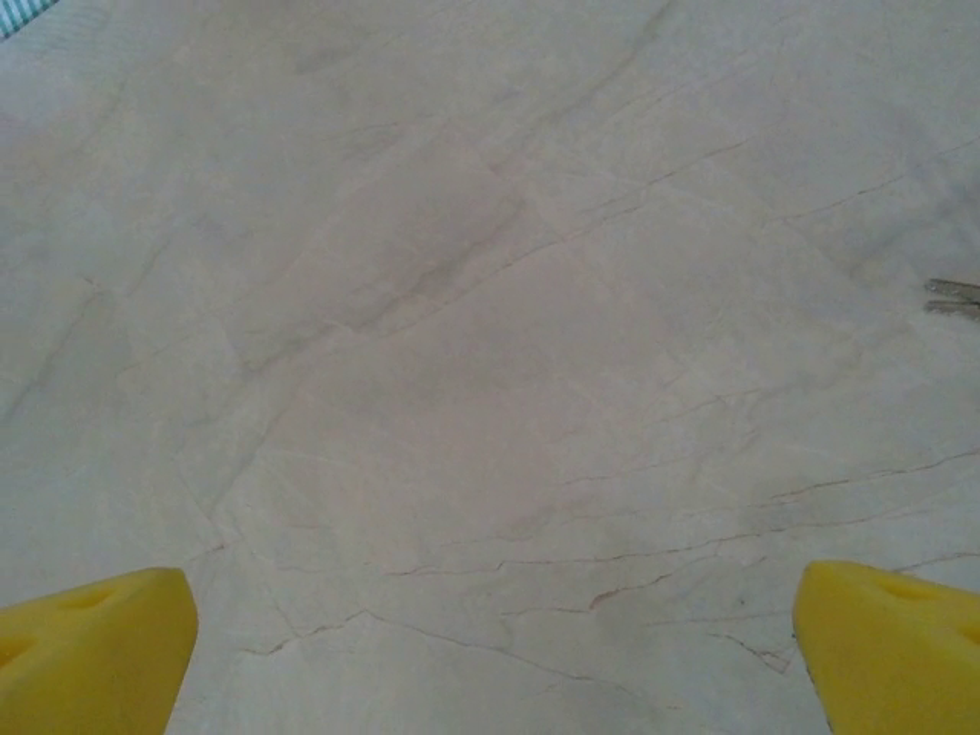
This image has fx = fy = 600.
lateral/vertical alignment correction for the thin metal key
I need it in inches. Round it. right 5 in; up 1 in
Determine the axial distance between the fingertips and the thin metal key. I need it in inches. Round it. about 4 in
